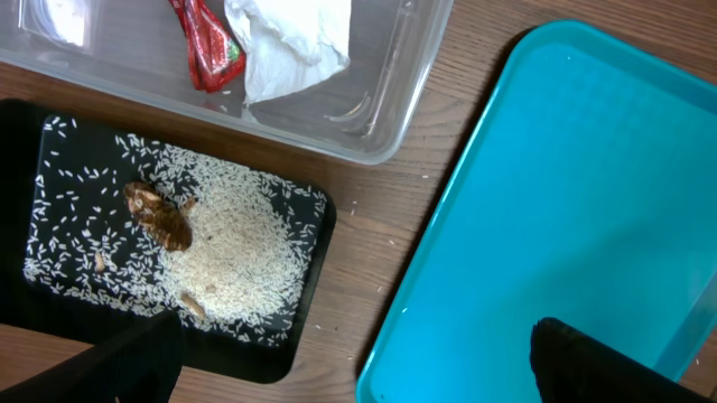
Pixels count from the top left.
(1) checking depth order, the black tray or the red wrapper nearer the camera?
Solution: the red wrapper
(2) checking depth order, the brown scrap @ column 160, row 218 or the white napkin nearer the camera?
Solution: the white napkin
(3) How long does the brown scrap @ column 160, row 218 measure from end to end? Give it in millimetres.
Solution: approximately 72mm
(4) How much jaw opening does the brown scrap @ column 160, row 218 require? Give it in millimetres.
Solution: approximately 29mm
